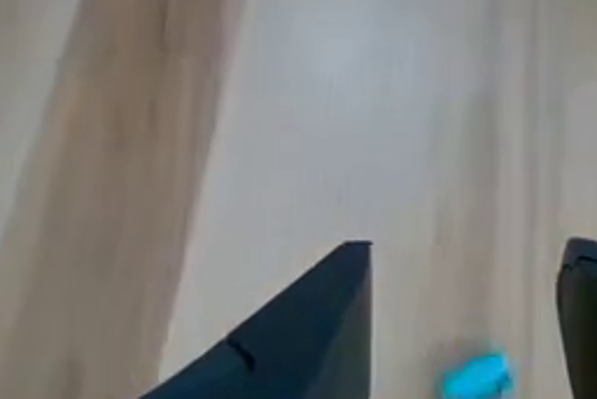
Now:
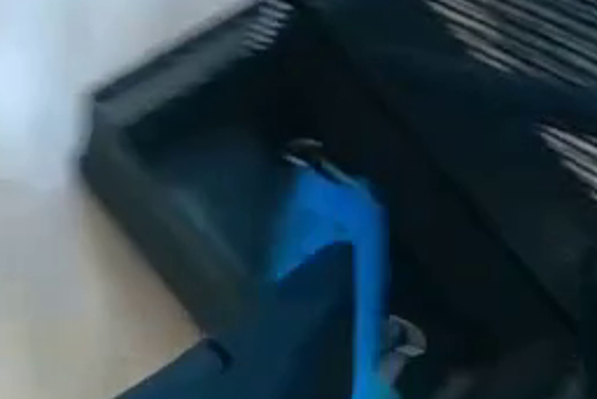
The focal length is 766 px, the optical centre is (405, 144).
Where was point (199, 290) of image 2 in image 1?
out of view
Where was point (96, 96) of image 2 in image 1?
out of view
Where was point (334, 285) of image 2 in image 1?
on the gripper
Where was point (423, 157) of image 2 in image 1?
out of view
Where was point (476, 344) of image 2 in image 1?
out of view
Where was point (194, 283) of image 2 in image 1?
out of view
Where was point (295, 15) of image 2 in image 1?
out of view
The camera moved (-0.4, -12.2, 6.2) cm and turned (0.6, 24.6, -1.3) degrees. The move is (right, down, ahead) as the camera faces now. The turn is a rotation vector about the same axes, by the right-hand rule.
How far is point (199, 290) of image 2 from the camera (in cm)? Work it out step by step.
In image 1: out of view, so can't triangulate
Depth ≈ 15.6 cm
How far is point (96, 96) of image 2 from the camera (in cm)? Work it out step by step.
In image 1: out of view, so can't triangulate
Depth ≈ 13.6 cm
